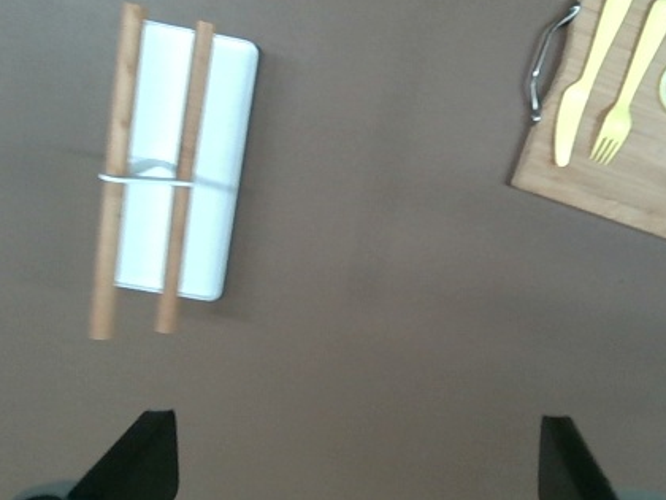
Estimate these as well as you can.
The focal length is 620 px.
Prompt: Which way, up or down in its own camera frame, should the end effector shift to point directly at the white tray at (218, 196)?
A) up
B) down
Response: A)

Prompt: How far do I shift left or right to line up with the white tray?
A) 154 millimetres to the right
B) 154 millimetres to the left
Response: B)

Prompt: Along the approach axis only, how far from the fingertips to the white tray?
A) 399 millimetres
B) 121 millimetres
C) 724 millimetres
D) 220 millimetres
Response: A)

